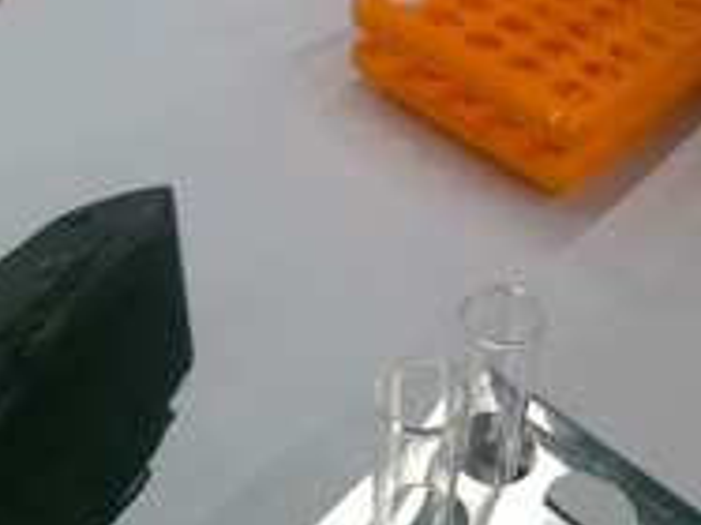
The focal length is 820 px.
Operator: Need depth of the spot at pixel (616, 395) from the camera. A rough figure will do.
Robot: 27 centimeters.
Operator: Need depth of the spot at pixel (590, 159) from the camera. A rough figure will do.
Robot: 32 centimeters.
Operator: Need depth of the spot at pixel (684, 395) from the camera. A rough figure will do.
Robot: 27 centimeters.
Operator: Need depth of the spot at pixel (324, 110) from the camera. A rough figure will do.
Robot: 37 centimeters.
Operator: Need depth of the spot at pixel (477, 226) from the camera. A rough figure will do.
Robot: 32 centimeters.
